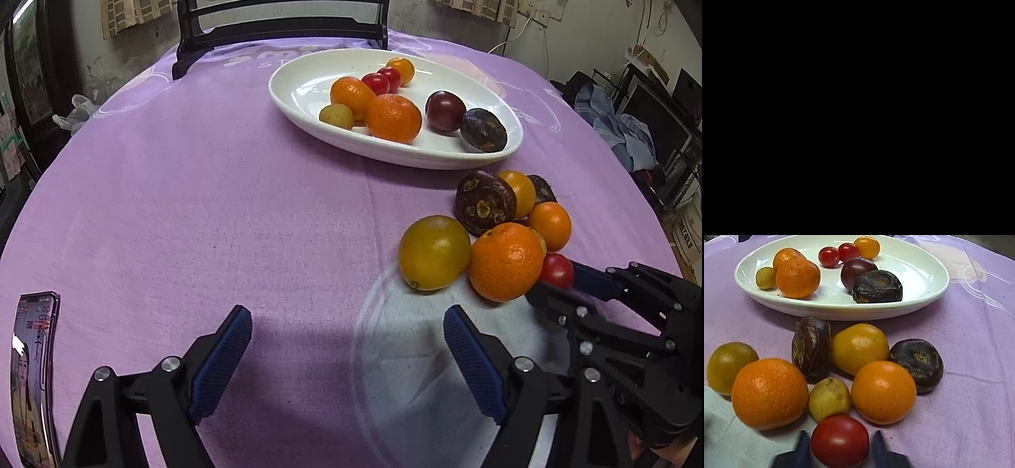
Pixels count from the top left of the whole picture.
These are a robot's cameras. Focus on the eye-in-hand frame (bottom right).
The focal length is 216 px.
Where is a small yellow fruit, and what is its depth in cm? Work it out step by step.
Location: (829, 398)
Edge pixels: (808, 404), (850, 392)
Size in the image = √((850 − 808)² + (404 − 392)²) = 44 px
Real size ≈ 2.5 cm
Depth = focal length × real size ÷ size in the image = 216 × 2.5 ÷ 44 = 12.3 cm
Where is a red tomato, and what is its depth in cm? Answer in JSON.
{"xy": [840, 442], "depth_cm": 10.3}
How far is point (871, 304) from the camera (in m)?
0.150
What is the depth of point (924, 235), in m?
0.386
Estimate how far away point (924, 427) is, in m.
0.134
